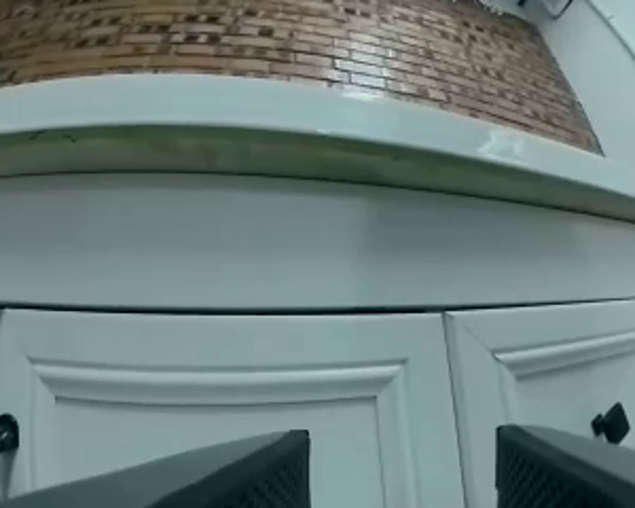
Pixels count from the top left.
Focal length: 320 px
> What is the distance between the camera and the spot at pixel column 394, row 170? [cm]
20.8
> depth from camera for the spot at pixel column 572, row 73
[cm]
114.3
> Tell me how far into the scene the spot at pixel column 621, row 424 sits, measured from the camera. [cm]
15.8
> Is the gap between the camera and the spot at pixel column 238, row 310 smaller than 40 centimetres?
Yep.
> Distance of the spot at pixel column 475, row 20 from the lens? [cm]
121.3
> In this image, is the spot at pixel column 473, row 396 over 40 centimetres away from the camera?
Nope.
